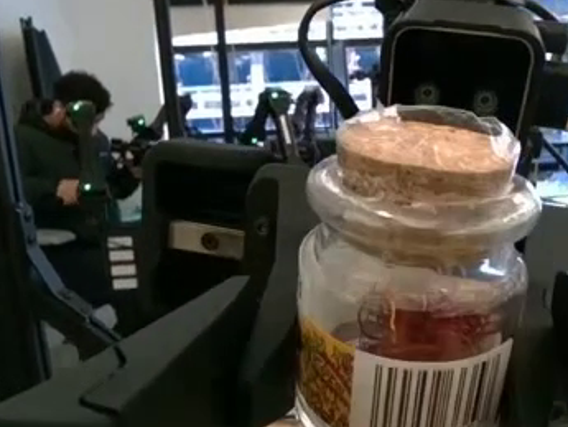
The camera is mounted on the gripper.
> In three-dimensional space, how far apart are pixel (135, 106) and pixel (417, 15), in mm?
3822
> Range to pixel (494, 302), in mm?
81
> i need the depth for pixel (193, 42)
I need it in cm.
375.3
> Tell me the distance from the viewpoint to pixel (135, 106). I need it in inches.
149.3
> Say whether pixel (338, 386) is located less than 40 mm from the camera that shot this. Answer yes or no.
no
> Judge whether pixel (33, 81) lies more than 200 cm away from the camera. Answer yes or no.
yes
